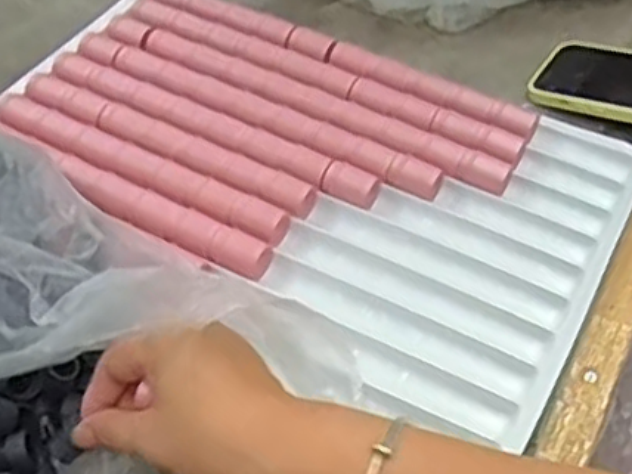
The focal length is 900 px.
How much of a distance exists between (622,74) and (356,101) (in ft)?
0.946

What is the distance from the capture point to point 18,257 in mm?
441

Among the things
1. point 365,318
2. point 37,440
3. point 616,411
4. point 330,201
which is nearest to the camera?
point 37,440

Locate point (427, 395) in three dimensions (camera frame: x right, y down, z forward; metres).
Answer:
(0.064, 0.091, 0.512)

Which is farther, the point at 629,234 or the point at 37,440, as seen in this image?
the point at 629,234

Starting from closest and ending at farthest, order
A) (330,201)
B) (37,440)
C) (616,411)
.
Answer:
(37,440) → (330,201) → (616,411)

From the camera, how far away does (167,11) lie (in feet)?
2.417

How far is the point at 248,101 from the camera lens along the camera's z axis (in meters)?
0.664

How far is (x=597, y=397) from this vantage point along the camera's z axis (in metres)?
0.501

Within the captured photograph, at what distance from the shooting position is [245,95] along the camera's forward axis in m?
0.669

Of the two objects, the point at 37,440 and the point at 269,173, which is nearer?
the point at 37,440

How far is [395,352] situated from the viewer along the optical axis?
0.531 meters

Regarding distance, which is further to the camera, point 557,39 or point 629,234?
point 557,39

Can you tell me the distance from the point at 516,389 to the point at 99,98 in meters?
0.365

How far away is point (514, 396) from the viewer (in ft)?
1.683

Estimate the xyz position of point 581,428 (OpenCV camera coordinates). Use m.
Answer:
(0.146, 0.106, 0.487)

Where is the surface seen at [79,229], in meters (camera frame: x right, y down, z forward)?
(-0.131, -0.004, 0.501)

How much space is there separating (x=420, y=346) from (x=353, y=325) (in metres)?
0.042

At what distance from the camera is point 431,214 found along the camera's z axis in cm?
60.8

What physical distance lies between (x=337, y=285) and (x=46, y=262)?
0.186m

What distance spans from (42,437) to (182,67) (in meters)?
0.311

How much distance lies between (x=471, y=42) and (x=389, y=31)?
0.073 meters

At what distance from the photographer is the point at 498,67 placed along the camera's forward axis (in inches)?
28.66
